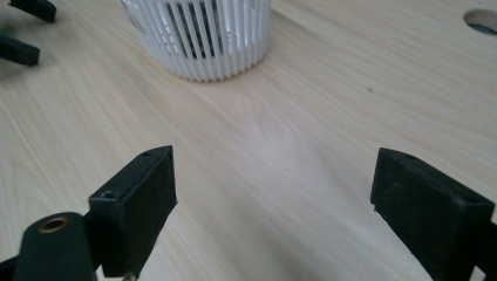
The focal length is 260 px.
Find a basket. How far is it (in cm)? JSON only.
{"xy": [205, 35], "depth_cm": 20.1}
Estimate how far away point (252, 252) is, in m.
0.166
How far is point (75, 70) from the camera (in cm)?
27.1
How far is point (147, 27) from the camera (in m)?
0.205
